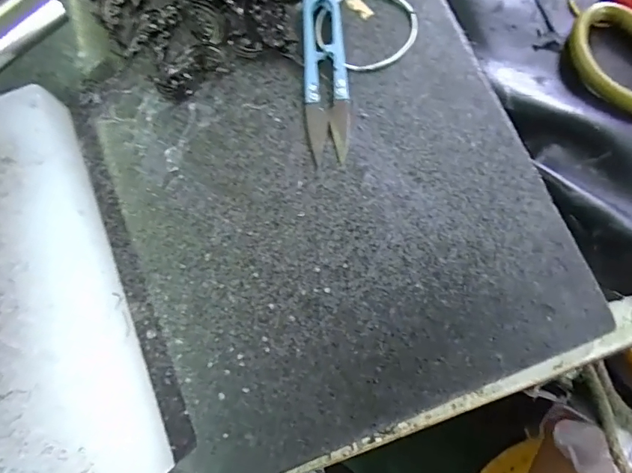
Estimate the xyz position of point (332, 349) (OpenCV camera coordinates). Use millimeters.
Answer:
(8, 55, 205)

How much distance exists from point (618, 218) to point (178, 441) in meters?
0.241

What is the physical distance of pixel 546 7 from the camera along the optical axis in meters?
0.247

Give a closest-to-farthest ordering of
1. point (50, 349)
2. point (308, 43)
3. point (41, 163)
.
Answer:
point (50, 349) → point (41, 163) → point (308, 43)

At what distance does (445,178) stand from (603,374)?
184 mm

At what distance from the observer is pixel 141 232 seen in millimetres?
221

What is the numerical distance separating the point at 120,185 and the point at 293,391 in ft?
0.460

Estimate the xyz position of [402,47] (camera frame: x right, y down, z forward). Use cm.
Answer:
(4.9, -10.7, 23.1)

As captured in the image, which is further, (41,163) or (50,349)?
(41,163)

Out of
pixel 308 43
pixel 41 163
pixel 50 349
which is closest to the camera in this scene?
pixel 50 349

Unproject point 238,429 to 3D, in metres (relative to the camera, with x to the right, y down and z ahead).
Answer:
(-0.036, 0.091, 0.201)

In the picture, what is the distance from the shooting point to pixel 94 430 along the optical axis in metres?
0.182

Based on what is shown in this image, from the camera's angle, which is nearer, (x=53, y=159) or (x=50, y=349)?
(x=50, y=349)

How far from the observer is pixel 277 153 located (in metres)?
0.225

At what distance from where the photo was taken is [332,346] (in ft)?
0.671

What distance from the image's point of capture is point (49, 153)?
0.210 metres

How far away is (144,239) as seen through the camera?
0.220m

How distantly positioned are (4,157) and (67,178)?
0.027 meters

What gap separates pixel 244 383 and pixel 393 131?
0.149 m

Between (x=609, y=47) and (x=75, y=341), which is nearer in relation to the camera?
(x=75, y=341)

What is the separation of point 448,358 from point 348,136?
0.405 feet

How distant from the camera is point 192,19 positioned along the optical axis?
0.240m

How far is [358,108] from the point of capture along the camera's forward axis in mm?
225
